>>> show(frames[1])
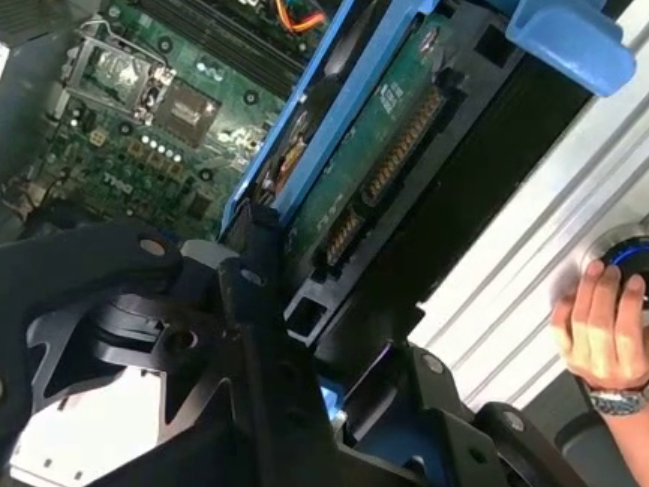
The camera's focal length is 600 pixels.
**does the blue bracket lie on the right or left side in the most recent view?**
Right

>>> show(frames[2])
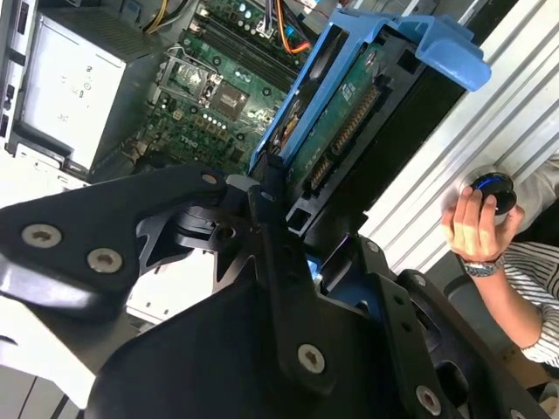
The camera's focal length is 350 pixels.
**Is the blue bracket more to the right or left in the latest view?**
Right

